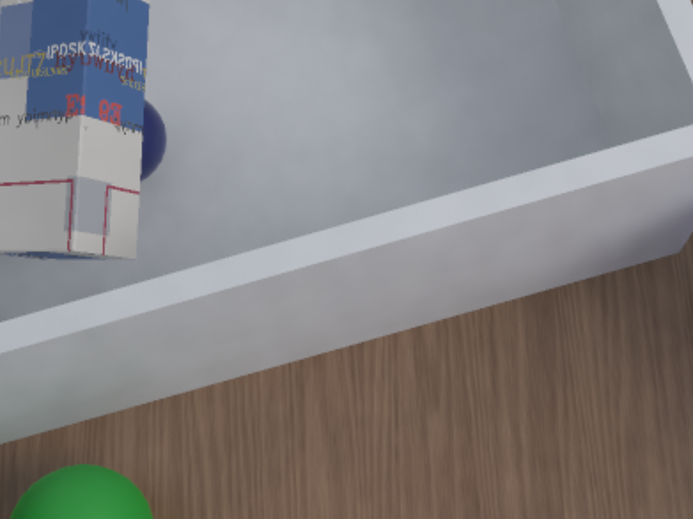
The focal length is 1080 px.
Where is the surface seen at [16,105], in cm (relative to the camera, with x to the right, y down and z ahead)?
(-12.6, -5.9, 40.7)

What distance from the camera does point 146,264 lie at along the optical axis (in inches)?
18.83

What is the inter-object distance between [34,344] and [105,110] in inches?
3.91

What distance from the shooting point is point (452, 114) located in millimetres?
486

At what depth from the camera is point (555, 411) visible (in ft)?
1.46

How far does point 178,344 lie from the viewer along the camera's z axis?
15.47 inches

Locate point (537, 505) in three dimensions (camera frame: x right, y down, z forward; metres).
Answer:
(0.076, 0.097, 0.436)

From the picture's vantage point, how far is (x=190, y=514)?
0.45 m

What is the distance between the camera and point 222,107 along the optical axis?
498 mm

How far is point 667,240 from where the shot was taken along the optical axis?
0.44m

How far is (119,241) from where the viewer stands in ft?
1.34
